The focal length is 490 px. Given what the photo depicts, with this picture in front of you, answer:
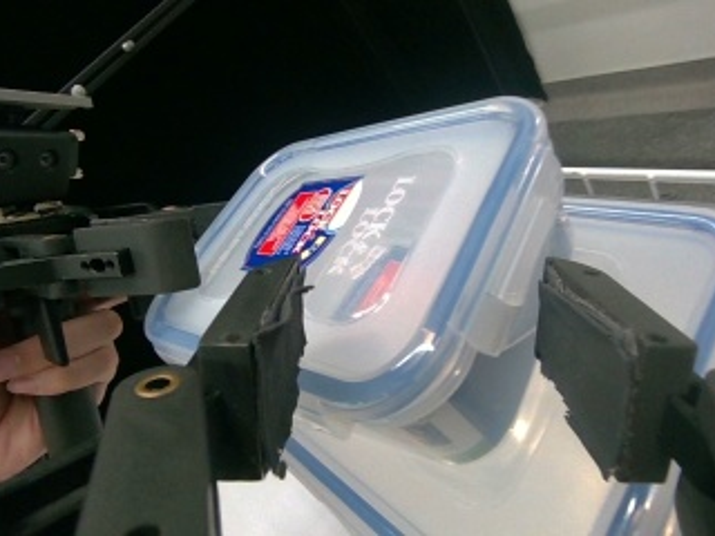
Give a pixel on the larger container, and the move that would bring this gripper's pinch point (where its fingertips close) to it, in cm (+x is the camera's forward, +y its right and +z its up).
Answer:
(666,257), offset (2.0, 7.3, 0.9)

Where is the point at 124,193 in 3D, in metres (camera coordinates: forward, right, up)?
(1.057, -0.496, 0.160)

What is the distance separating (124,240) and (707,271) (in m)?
0.167

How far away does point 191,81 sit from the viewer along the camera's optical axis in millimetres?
1089

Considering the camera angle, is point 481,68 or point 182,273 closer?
point 182,273

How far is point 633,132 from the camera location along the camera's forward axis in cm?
141.6

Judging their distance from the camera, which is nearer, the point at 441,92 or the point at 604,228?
the point at 604,228

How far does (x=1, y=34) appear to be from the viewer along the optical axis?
906mm

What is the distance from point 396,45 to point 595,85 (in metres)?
0.792

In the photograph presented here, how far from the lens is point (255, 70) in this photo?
1169 mm

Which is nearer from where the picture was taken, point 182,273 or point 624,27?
point 182,273

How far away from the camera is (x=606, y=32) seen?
4.947 ft

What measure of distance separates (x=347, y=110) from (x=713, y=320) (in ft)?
4.304

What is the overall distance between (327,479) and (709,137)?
1.528 meters

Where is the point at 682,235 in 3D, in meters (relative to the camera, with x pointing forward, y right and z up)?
(0.133, 0.092, 0.009)

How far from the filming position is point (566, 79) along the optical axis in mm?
1724

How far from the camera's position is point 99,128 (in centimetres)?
100.9

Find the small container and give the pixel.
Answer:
(412, 257)

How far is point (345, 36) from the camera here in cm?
127.5
